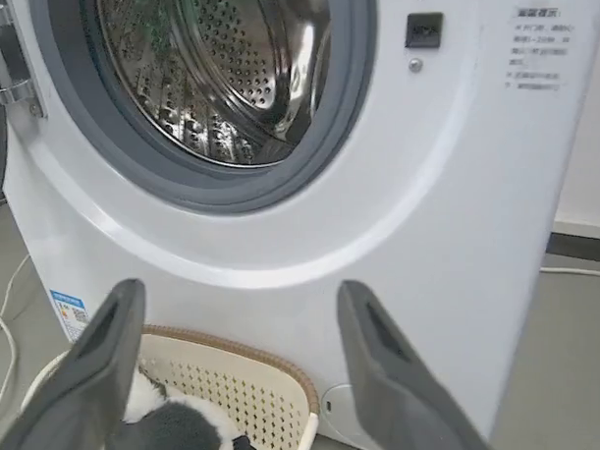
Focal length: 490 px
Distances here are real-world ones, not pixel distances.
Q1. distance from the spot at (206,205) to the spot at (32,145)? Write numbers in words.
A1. twenty-three centimetres

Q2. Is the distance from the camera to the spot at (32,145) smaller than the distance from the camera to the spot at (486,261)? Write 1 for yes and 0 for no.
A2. 0

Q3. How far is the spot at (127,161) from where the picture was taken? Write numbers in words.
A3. fifty centimetres

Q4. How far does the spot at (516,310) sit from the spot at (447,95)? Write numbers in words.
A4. seventeen centimetres

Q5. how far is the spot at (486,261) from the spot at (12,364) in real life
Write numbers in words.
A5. seventy-three centimetres

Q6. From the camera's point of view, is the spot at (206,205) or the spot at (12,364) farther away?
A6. the spot at (12,364)

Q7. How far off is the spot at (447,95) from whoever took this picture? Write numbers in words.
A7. thirty-five centimetres

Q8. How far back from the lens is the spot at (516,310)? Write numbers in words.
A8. thirty-nine centimetres

